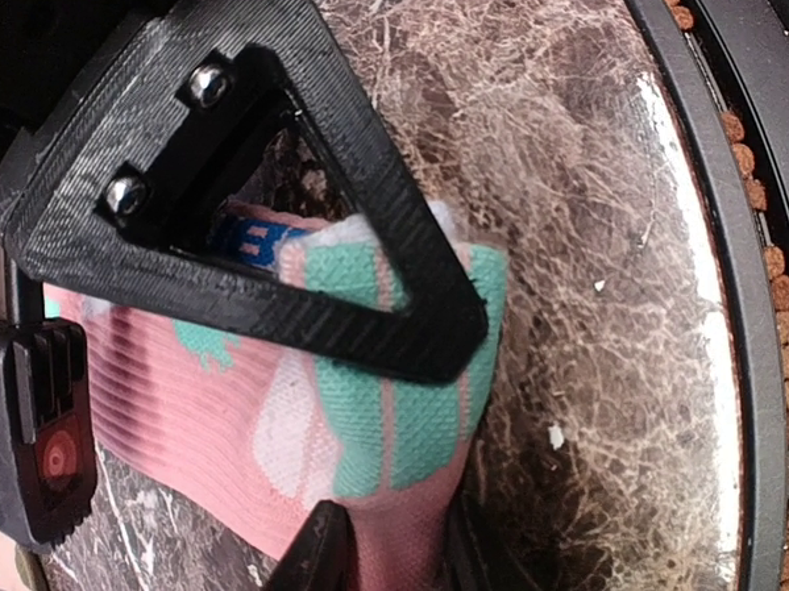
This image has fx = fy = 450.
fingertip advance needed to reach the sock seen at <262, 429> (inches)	0.6
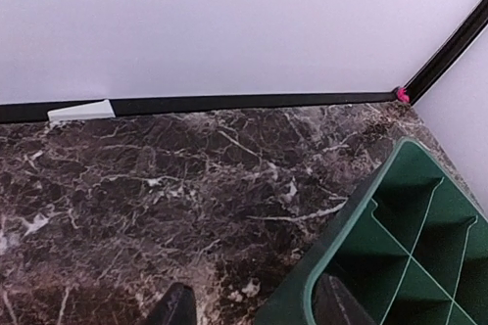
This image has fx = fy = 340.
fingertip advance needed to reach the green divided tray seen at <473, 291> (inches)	4.2
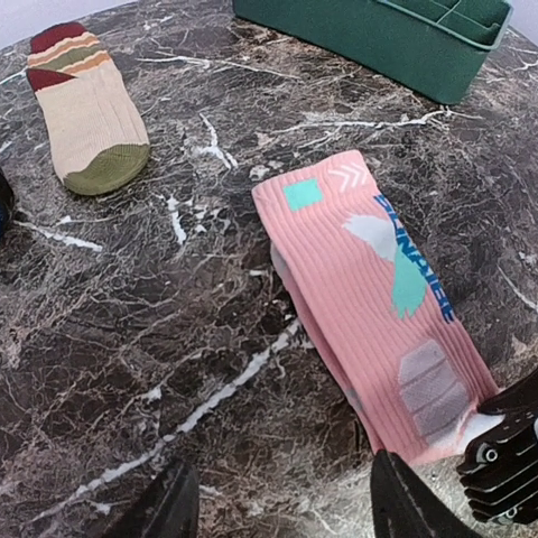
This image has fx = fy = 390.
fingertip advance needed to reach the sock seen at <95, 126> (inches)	9.5
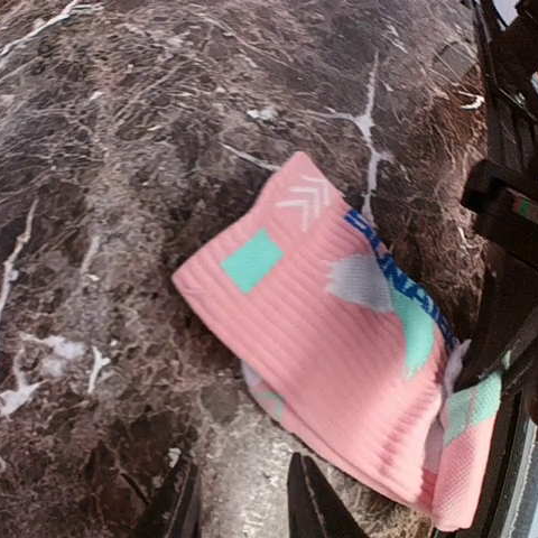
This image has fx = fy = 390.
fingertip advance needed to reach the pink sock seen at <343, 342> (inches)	2.6
